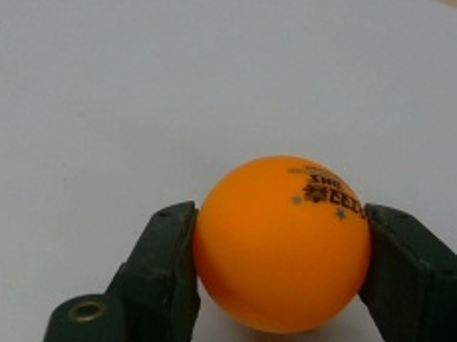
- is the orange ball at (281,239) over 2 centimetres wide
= yes
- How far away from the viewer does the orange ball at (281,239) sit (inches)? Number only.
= 3.1
